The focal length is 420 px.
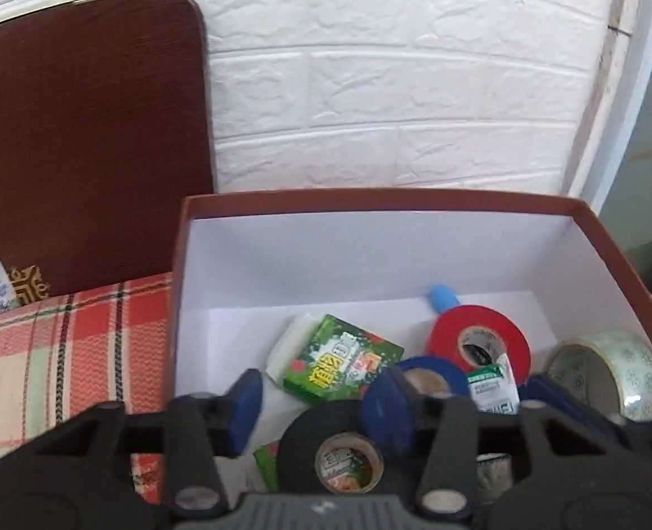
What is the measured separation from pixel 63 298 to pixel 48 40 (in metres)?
0.221

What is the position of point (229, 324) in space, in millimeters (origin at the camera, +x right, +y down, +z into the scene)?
(-71, 43, 301)

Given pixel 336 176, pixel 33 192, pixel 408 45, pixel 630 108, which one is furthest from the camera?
pixel 630 108

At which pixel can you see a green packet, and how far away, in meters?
(342,361), 0.265 meters

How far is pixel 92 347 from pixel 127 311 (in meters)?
0.042

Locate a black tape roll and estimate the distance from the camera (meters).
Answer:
(331, 445), 0.211 meters

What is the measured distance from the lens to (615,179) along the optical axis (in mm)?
559

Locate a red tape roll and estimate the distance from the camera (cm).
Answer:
[480, 333], 26.8 cm

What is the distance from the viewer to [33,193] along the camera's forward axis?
0.266 meters

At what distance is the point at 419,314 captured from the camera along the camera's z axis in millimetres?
323

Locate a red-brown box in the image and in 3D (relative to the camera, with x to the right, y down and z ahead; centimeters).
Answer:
(387, 196), at (3.8, -4.3, 25.7)

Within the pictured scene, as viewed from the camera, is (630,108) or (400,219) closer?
(400,219)

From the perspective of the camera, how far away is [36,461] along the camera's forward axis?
0.058 m

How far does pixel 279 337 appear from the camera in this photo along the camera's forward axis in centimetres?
29.9

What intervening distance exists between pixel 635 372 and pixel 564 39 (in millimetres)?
391

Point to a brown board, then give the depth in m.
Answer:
(73, 142), 0.259 m

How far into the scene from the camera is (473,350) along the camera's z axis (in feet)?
0.870

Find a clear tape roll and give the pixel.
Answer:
[606, 372]

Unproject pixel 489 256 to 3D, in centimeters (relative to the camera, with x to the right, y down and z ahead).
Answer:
(12.7, -0.7, 30.8)

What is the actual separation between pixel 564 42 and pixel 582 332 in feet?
1.131

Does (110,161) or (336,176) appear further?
(336,176)

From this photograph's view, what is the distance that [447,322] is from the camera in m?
0.272

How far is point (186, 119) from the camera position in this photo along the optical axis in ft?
0.944
